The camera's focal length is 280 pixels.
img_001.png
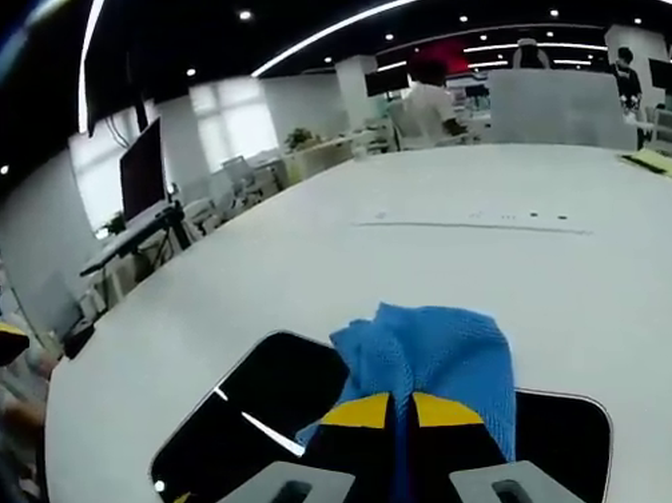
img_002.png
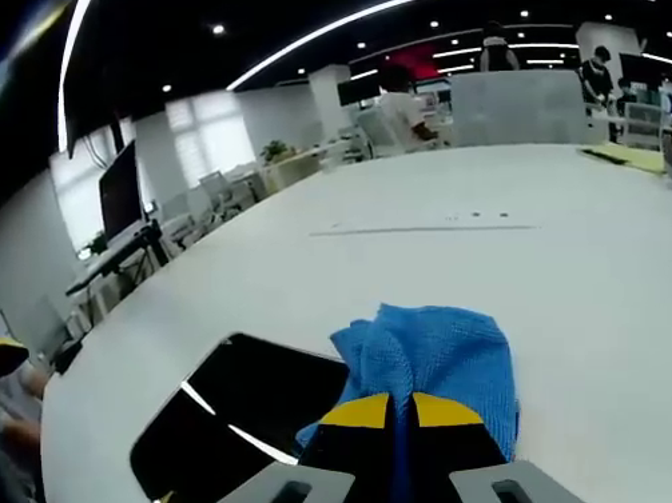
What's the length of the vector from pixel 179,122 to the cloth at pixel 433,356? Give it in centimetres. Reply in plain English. 518.1 cm
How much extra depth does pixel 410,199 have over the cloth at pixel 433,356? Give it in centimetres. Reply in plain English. 30.8 cm more distance.
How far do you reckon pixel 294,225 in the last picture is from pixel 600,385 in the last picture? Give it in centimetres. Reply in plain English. Close to 47.1 cm.
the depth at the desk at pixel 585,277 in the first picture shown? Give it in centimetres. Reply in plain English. About 14.6 cm from the camera.
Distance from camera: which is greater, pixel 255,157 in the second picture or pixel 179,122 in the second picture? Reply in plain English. Farther: pixel 255,157 in the second picture
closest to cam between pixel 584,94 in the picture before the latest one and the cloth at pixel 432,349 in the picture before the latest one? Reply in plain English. The cloth at pixel 432,349 in the picture before the latest one, by the look of it.
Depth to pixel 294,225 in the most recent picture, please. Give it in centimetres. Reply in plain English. Around 49.1 cm.
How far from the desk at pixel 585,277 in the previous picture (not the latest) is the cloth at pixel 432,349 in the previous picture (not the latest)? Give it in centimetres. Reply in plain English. Close to 14.7 cm.
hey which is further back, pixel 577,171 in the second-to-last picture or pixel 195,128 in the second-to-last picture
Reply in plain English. Pixel 195,128 in the second-to-last picture, by depth.
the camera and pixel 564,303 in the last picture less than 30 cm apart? Yep
